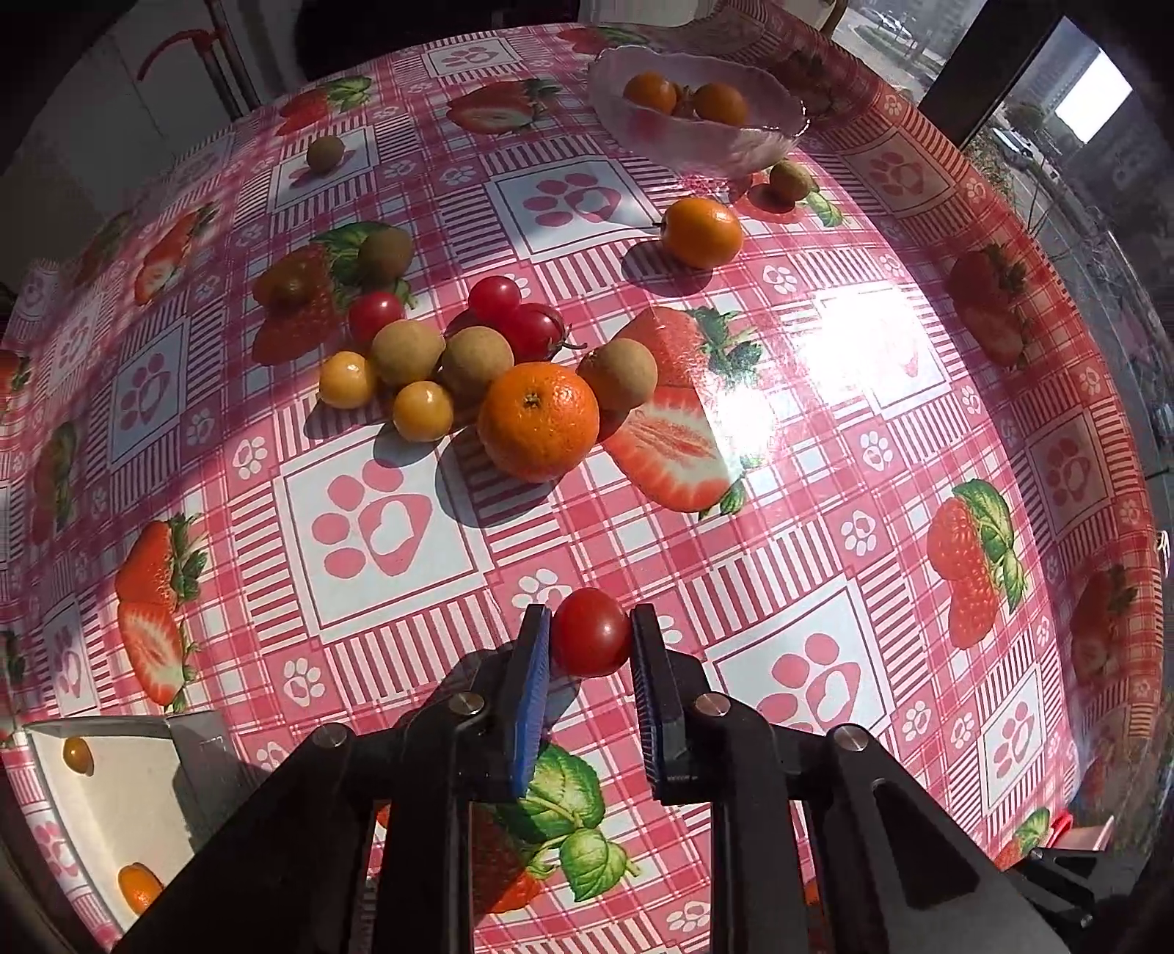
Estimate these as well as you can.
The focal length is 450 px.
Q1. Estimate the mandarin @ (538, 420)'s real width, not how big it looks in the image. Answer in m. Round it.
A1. 0.04 m

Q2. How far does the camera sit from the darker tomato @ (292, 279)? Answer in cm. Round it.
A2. 15 cm

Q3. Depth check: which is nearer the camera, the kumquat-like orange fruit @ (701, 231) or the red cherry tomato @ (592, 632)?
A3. the red cherry tomato

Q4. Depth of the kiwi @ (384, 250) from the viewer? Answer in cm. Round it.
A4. 15 cm

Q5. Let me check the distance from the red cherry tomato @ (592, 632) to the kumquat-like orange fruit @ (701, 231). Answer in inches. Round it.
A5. 6 in

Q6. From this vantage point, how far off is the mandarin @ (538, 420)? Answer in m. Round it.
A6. 0.13 m

